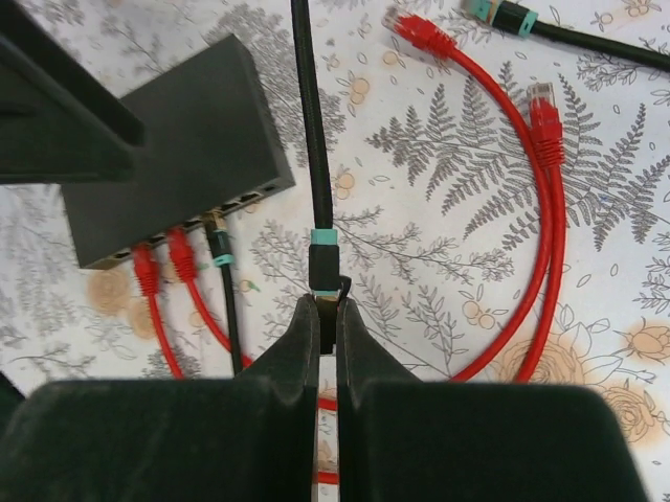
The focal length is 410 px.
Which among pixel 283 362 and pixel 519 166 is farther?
pixel 519 166

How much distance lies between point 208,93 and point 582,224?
0.229 m

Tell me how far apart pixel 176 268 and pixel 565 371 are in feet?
0.772

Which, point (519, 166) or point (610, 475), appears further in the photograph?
point (519, 166)

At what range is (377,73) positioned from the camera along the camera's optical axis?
0.825 feet

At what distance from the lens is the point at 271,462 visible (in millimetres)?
45

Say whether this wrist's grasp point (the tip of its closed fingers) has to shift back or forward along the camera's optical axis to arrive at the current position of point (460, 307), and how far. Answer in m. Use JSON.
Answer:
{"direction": "forward", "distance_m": 0.080}

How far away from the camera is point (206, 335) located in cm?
27.5

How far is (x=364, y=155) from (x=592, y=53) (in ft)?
0.436

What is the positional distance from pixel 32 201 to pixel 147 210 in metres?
0.138

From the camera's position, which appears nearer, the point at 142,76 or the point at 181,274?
the point at 181,274

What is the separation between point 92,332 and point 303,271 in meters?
0.173

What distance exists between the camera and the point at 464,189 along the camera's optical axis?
23.3cm

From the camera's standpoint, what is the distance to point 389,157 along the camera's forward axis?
0.246m

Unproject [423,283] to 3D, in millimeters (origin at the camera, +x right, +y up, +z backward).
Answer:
(50, -16, -236)

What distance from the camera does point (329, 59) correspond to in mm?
261

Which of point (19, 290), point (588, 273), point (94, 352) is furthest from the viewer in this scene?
point (19, 290)

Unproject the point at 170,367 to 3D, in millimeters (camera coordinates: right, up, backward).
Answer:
(-109, -74, -270)

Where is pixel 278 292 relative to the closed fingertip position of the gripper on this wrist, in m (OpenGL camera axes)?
(-0.034, -0.004, -0.112)

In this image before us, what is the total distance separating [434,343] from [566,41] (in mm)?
178

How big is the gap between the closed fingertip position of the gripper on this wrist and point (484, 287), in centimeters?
11.4

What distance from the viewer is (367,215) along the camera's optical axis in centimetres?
24.8

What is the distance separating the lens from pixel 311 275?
0.138 meters

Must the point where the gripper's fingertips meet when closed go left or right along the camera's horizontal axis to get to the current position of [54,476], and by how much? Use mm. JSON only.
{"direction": "left", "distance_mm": 19}

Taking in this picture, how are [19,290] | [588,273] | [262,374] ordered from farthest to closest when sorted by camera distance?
[19,290] > [588,273] > [262,374]

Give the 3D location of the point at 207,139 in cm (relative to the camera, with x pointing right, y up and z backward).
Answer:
(-7.9, 7.2, -25.4)

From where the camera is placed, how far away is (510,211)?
0.225m
